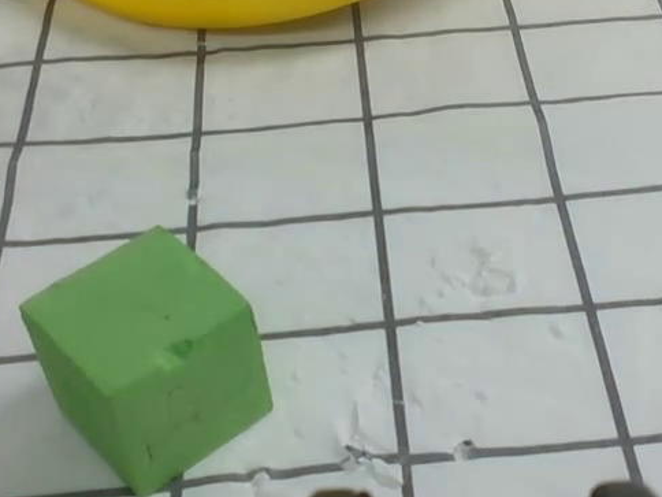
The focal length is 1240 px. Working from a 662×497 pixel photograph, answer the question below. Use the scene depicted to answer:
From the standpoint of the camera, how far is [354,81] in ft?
1.20

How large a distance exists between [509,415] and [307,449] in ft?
0.15

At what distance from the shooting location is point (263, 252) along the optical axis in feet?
1.03

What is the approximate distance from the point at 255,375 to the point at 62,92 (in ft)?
0.47

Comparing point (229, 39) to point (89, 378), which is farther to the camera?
point (229, 39)

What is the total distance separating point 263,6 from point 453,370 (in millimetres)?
143

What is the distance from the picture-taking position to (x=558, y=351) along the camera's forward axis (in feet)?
0.92

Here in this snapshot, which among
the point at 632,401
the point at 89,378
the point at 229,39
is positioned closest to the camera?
the point at 89,378

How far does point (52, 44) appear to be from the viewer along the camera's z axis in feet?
1.28

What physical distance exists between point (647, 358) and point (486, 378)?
1.46 inches

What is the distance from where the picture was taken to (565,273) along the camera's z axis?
299 mm

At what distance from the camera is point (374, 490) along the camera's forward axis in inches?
10.15

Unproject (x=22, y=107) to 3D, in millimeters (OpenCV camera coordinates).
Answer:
(-88, -40, 366)

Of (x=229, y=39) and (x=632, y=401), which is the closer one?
(x=632, y=401)

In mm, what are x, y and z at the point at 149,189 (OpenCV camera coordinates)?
(-48, -16, 335)

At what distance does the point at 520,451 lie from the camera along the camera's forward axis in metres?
0.26

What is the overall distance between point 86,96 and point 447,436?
0.16m

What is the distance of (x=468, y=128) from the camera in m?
0.34

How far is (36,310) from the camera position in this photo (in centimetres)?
25.5

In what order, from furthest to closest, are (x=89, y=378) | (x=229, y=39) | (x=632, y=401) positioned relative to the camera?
(x=229, y=39) → (x=632, y=401) → (x=89, y=378)

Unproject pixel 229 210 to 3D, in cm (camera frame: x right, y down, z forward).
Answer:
(-2.6, -1.0, 32.7)

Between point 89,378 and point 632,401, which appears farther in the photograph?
point 632,401

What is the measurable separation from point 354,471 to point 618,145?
127 mm
